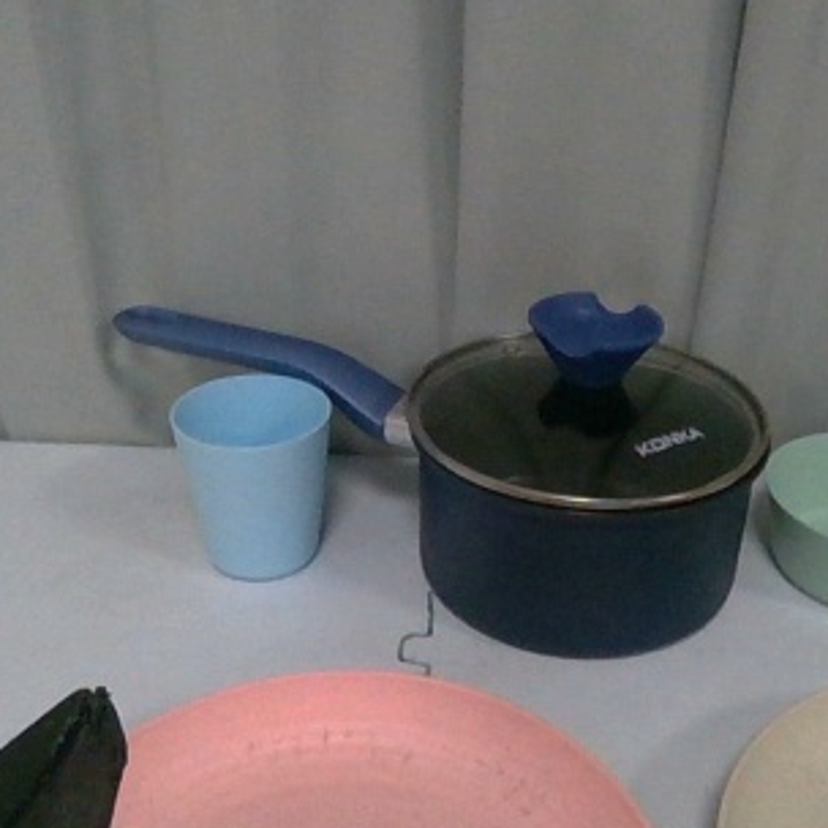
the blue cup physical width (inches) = 2.5
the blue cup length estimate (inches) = 4.1
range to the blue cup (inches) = 20.7
